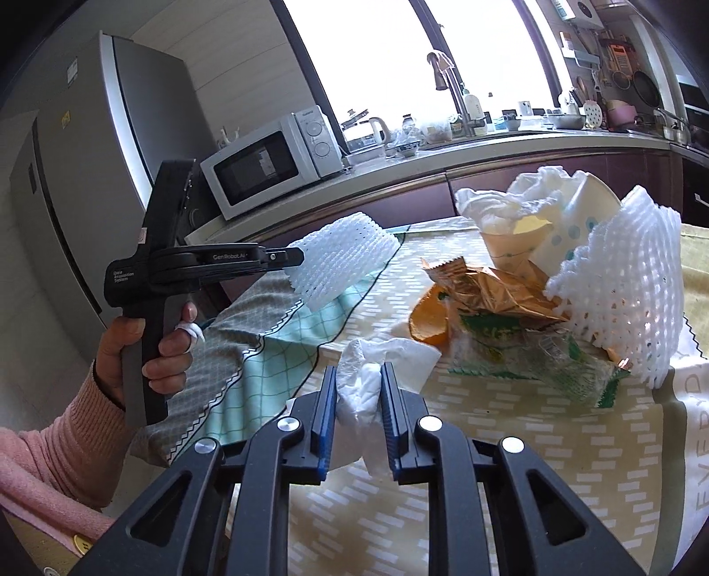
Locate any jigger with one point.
I can't see the jigger here.

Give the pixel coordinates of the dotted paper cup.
(571, 217)

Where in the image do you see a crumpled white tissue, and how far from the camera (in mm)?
(390, 354), 132 mm

